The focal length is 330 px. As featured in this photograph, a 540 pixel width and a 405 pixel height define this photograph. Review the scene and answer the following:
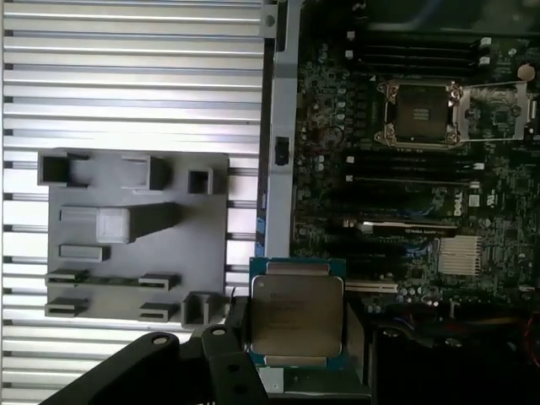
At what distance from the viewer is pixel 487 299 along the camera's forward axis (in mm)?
384

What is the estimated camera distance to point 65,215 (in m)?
0.40

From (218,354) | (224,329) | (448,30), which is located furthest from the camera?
(448,30)

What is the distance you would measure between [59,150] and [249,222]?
0.25 meters

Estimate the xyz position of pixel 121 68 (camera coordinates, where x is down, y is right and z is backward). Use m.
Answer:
(-0.168, -0.181, -0.402)

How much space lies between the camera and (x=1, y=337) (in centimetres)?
42.0

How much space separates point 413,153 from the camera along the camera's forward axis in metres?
0.38

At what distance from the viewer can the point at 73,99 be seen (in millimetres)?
405

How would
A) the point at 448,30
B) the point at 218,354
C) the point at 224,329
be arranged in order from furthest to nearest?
the point at 448,30
the point at 224,329
the point at 218,354

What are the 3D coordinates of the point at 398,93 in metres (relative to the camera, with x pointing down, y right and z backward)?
(-0.128, 0.144, -0.375)

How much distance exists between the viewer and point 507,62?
0.37 m

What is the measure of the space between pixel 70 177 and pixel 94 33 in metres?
0.18

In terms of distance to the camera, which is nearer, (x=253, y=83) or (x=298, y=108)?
(x=298, y=108)

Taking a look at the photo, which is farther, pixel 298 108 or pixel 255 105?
pixel 255 105

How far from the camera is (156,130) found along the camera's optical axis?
40.4 cm

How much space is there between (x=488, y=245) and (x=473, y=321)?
0.295 ft

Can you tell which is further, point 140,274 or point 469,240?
point 140,274

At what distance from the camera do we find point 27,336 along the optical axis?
0.42 metres

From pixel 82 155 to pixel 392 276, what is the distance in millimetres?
392

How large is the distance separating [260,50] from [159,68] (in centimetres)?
12.4

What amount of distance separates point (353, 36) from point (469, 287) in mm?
313

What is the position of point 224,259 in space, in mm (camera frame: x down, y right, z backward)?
(64, -56, -404)

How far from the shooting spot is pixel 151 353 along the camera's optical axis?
9.2cm
